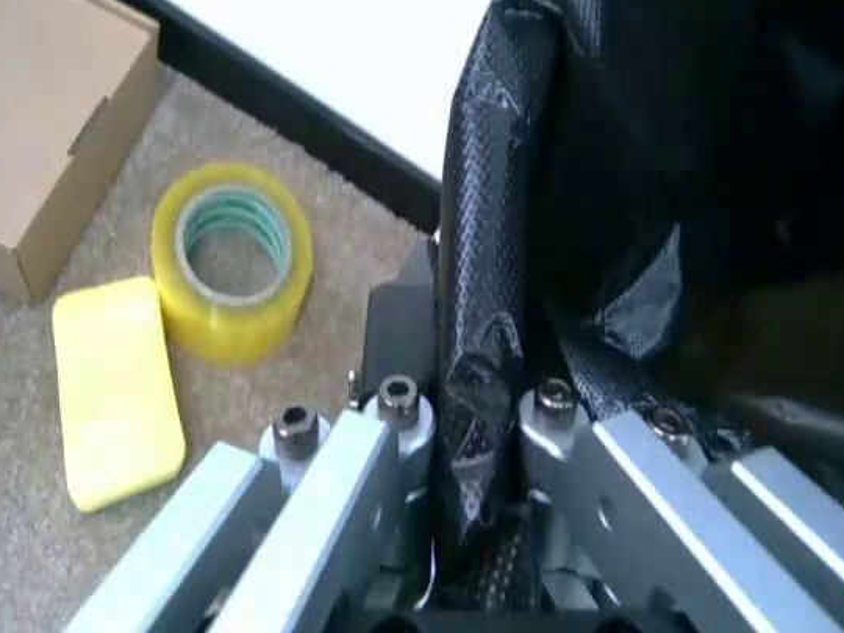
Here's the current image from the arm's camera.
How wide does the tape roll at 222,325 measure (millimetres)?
118
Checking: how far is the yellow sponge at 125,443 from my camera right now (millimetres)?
325
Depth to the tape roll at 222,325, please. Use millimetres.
368
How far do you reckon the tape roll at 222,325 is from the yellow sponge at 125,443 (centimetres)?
8.4
